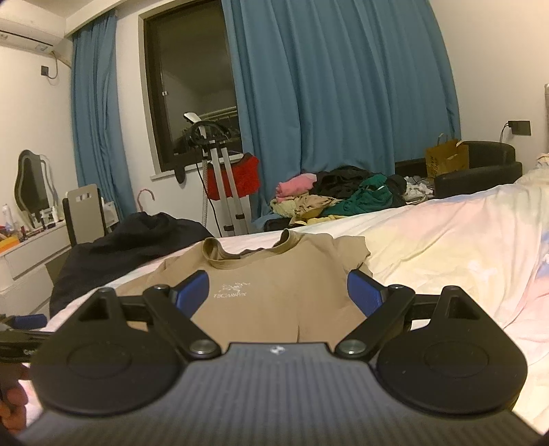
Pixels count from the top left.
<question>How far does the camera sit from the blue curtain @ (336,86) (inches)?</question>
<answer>~58.0in.</answer>
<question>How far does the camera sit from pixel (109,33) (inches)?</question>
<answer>~51.7in.</answer>
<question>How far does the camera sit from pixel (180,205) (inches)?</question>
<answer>~68.8in.</answer>
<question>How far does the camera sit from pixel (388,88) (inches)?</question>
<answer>~58.1in.</answer>
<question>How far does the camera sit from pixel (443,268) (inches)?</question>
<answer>~15.3in.</answer>
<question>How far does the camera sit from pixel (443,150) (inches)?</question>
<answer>~51.4in.</answer>
